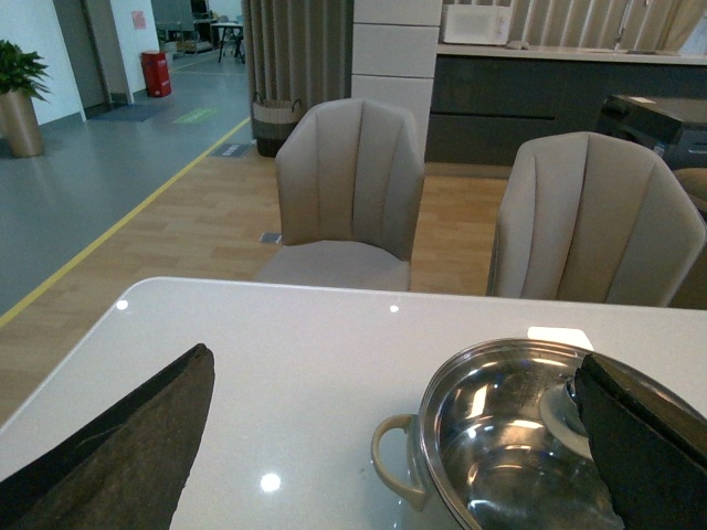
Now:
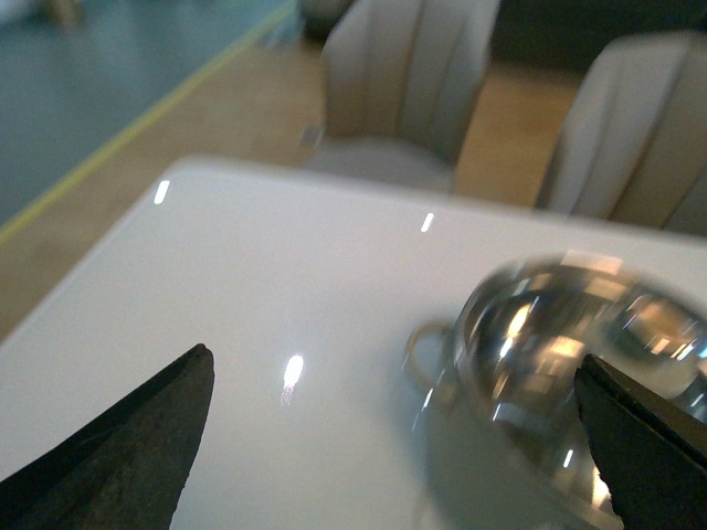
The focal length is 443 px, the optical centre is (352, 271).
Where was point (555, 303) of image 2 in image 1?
[510, 381]
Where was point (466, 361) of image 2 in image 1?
[433, 449]
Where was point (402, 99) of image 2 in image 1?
[353, 201]
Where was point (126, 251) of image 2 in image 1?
[84, 374]
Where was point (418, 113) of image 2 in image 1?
[368, 211]
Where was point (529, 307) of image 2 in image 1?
[487, 388]
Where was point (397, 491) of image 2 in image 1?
out of view
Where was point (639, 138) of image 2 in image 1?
[567, 218]
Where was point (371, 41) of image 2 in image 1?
[319, 152]
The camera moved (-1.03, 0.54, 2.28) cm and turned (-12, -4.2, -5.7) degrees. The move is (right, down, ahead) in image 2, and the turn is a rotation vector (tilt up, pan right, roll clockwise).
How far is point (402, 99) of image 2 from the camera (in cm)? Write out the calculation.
Match in image 1: (353, 201)
Lens distortion: small
With the camera's turn undone = (353, 201) rotated by (12, 4.2, 5.7) degrees = (399, 103)
Disparity in y = 103 − 99 = 4 px, too small to triangulate
Depth by eye ≈ 142.1 cm
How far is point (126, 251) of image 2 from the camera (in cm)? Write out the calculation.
Match in image 1: (84, 374)
Lens distortion: small
With the camera's turn undone = (84, 374) rotated by (12, 4.2, 5.7) degrees = (127, 254)
Disparity in y = 254 − 251 = 3 px, too small to triangulate
Depth by eye ≈ 60.7 cm
